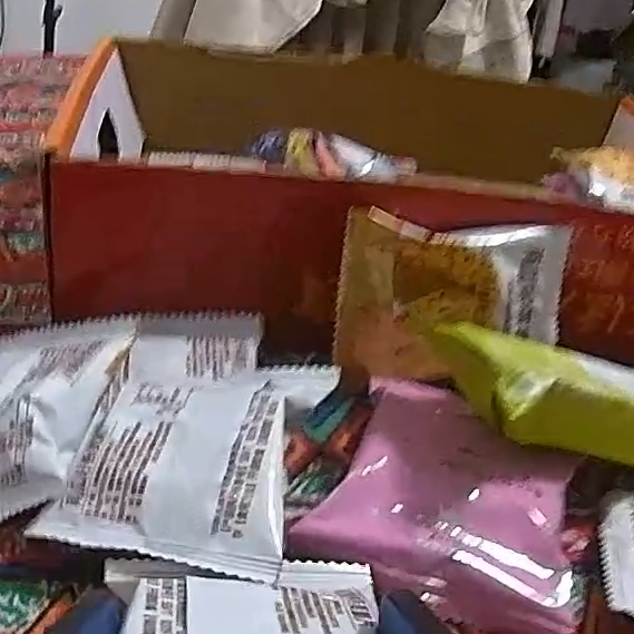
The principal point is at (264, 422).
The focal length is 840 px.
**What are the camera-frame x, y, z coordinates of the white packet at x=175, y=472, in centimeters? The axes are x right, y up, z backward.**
(-1.9, -1.7, -20.8)

